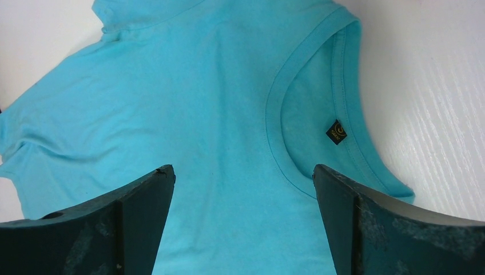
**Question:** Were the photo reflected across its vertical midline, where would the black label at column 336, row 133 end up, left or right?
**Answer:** Left

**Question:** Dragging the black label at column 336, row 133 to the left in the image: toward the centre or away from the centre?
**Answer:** Toward the centre

